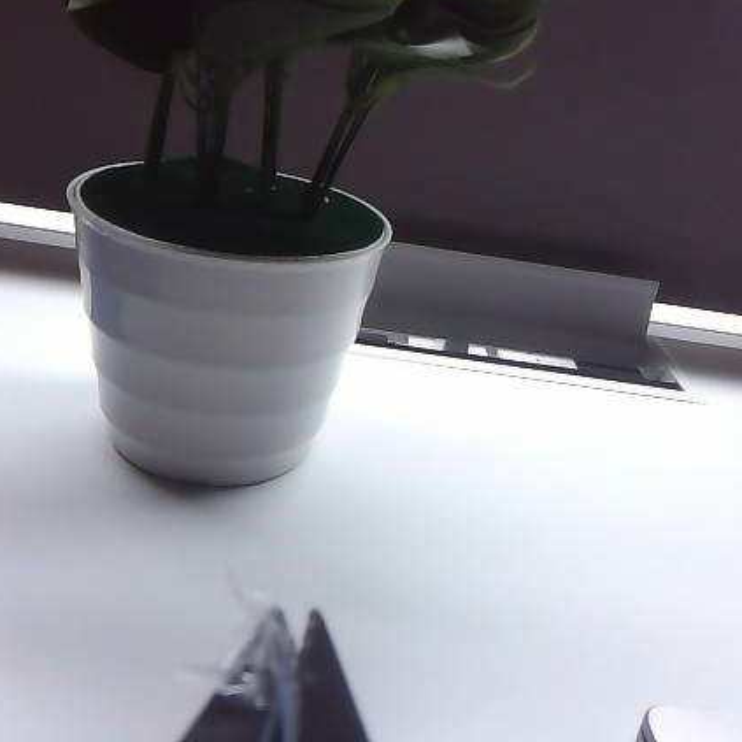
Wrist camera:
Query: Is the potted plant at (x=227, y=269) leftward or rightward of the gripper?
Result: That's left.
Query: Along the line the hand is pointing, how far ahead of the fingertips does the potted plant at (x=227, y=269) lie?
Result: Looks like 24.4 centimetres.
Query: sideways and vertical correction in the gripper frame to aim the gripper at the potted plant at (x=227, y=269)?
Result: Shift 5.4 centimetres left and 6.5 centimetres down.
